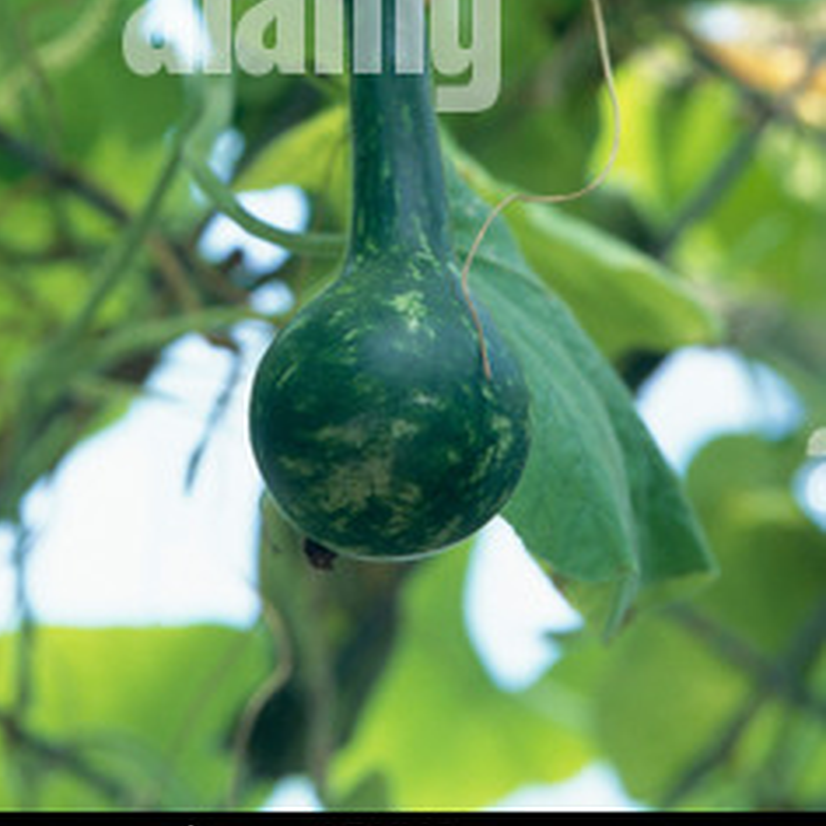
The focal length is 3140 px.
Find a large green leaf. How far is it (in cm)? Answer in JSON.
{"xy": [582, 449], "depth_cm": 117.8}
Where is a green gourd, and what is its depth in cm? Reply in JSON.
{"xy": [397, 299], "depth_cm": 100.8}
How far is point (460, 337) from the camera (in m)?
1.010
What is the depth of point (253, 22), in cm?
148.1
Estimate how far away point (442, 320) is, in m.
1.007
